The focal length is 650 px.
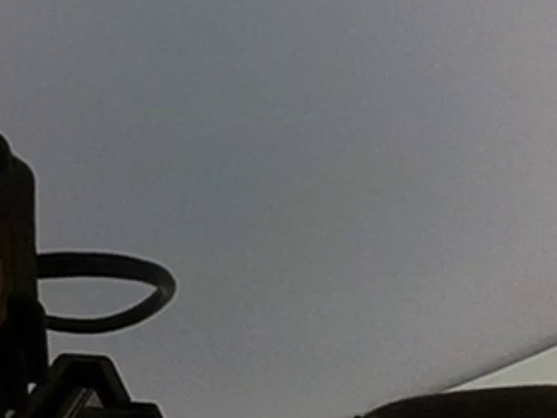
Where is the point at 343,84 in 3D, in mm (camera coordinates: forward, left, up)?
(472, -47, 91)

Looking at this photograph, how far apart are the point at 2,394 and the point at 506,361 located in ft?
2.16

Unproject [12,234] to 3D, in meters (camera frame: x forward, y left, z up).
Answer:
(0.096, 0.041, -0.005)

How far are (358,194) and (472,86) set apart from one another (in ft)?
0.43

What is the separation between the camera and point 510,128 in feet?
1.79

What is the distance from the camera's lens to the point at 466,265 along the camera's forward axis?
0.59m

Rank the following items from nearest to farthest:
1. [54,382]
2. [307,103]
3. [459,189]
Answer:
1. [54,382]
2. [307,103]
3. [459,189]

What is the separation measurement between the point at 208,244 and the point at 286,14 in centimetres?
17.7

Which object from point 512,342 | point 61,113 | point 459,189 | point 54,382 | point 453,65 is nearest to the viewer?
point 54,382

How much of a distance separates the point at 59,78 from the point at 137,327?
0.658 feet

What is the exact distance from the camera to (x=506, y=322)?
0.65m

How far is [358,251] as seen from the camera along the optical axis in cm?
53.9

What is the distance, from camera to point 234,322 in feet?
1.72

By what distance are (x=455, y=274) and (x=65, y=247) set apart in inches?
13.61

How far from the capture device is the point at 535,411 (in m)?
0.10

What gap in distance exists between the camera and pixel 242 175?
1.553ft

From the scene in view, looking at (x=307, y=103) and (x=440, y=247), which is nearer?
(x=307, y=103)

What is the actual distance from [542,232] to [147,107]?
0.41m

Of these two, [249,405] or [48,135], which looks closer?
[48,135]

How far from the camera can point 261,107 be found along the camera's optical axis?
0.46 metres

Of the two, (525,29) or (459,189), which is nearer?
(525,29)

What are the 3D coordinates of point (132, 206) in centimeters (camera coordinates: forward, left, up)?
(45.2, 10.2, 0.1)

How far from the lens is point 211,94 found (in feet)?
1.44
